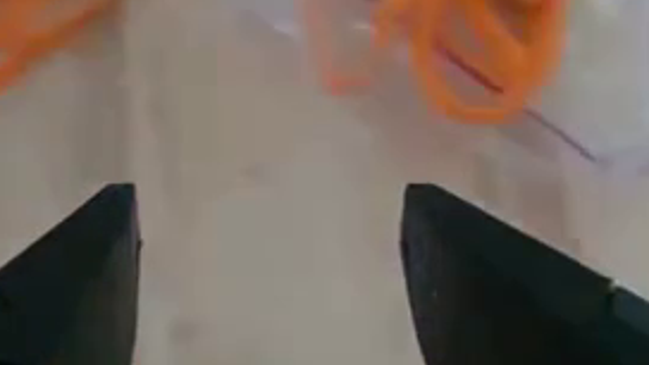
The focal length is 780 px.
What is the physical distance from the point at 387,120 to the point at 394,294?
44 mm

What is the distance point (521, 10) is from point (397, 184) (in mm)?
67

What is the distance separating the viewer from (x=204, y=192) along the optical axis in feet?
0.59

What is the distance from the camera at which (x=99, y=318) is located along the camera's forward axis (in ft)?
0.25

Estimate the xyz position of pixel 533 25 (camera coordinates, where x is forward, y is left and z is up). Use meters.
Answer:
(0.221, -0.057, 0.044)

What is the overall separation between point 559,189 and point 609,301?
131 millimetres

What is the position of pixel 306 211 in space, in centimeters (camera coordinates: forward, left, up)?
(18.5, 0.5, -0.6)

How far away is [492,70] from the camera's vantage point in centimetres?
21.3

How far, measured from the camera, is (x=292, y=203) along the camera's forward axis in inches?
7.29

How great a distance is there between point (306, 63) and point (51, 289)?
136 millimetres

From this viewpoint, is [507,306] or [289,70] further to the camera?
[289,70]

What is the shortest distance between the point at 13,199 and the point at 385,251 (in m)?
0.09

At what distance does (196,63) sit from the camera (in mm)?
191

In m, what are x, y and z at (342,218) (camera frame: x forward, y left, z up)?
(0.187, -0.004, -0.008)

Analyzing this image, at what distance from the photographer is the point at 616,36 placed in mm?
228

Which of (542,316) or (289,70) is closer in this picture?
(542,316)

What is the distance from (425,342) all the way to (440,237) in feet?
0.05

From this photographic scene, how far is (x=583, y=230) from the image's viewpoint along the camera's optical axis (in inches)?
8.02

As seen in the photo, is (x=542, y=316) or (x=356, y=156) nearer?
(x=542, y=316)

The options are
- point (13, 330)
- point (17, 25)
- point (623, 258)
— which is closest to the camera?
point (13, 330)

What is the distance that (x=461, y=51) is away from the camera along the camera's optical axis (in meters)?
0.21

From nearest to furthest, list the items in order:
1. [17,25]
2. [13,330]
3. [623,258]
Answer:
[13,330] → [17,25] → [623,258]

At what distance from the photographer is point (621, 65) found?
8.87 inches
